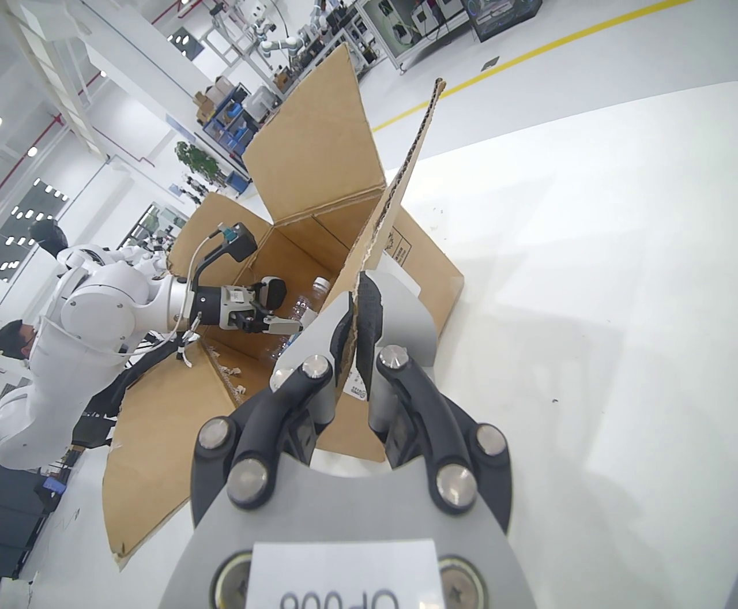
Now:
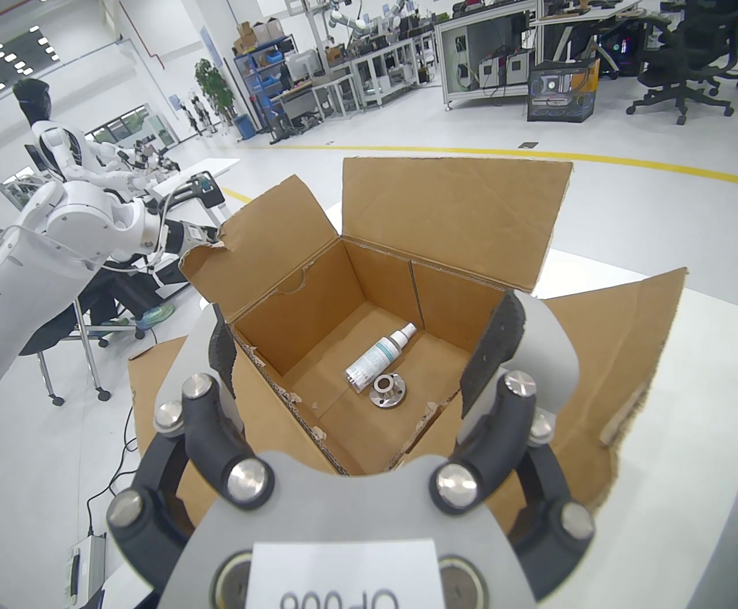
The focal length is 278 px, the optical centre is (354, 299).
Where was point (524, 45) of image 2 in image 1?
out of view
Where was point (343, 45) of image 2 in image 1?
[287, 67]
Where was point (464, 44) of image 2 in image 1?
[389, 6]
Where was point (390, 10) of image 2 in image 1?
[313, 14]
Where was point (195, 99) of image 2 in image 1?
[189, 179]
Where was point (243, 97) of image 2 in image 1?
[224, 158]
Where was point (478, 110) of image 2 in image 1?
[431, 58]
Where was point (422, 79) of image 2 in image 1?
[370, 59]
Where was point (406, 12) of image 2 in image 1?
[331, 8]
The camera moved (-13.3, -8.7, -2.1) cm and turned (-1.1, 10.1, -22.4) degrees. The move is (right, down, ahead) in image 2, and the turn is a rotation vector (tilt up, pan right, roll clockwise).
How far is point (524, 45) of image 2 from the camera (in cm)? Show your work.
Match in image 1: out of view, so can't triangulate
Depth: about 276.8 cm
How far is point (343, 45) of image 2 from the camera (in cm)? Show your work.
Match in image 1: (287, 67)
Lens distortion: too large to triangulate
Depth: about 456.3 cm
